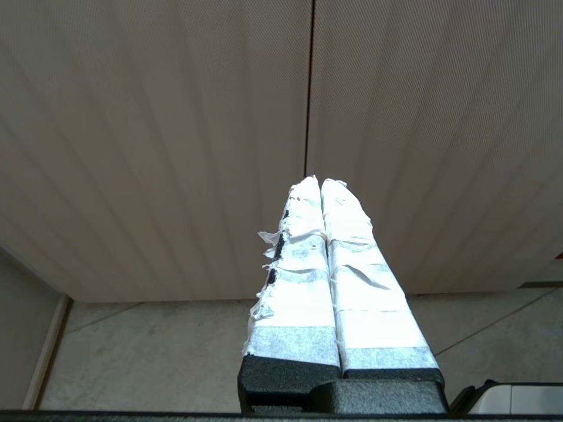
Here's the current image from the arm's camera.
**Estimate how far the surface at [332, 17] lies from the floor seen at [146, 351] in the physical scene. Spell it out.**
Sixty-six centimetres

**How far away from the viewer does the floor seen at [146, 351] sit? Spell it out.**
Seventy-one centimetres

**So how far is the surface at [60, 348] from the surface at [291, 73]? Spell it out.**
Seventy centimetres

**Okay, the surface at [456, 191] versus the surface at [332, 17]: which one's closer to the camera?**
The surface at [332, 17]

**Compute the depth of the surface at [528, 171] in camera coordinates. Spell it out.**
Forty-two centimetres

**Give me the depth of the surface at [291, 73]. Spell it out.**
Thirty-one centimetres

